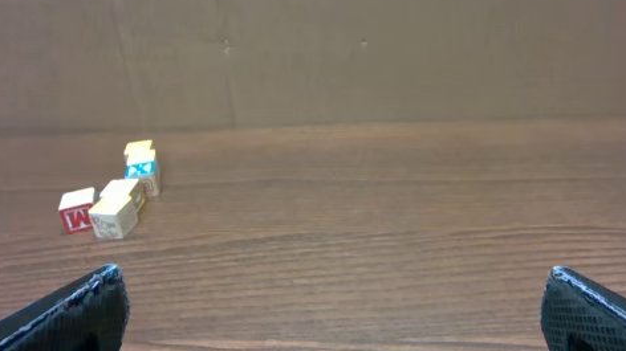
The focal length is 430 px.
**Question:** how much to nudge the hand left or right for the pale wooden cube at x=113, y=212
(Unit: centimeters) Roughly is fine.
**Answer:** Left 21 centimeters.

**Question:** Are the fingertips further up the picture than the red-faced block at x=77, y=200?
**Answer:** No.

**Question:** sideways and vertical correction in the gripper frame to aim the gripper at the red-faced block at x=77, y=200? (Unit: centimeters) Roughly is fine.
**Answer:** Left 25 centimeters and down 17 centimeters.

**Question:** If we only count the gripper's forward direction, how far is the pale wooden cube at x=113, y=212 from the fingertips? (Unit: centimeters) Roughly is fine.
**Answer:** 26 centimeters.

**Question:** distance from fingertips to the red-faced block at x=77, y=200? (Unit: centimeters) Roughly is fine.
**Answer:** 42 centimeters.

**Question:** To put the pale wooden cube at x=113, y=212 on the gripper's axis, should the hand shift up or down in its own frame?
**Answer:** Down.

